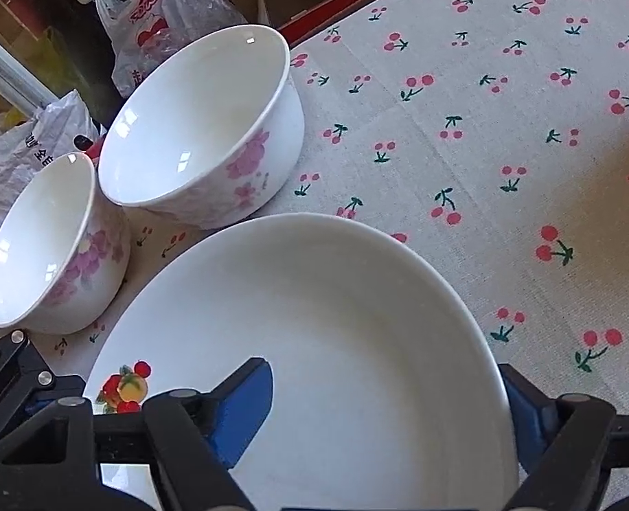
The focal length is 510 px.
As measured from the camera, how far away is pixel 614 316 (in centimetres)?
14.9

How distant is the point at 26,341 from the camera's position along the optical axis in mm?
223

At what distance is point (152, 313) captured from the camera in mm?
188

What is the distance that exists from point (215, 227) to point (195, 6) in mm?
1057

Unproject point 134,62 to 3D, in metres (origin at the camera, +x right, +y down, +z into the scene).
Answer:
(-0.476, -0.491, 1.205)

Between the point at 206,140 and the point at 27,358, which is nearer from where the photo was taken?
the point at 27,358

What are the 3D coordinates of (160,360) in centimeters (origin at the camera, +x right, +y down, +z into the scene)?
(-6.0, 4.0, 18.8)

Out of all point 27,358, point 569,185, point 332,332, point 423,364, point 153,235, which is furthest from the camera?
point 153,235

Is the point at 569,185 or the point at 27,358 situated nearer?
the point at 569,185

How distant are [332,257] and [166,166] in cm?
15.4

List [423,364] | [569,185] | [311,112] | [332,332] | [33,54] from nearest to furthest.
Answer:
[423,364]
[332,332]
[569,185]
[311,112]
[33,54]

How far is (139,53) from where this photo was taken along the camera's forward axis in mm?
1181

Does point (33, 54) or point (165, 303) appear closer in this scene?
point (165, 303)

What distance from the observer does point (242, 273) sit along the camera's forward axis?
0.17m

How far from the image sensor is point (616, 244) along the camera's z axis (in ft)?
0.52

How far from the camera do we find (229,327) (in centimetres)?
18.0

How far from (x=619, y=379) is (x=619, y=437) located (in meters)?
0.08

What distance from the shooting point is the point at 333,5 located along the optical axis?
695 millimetres

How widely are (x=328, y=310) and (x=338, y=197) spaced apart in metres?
0.08

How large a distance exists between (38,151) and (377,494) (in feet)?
2.90

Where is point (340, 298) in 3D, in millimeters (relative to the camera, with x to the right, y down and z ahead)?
(8, 13, 156)

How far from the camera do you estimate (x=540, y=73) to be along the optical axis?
0.680 ft

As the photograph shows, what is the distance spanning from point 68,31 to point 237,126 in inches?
51.07
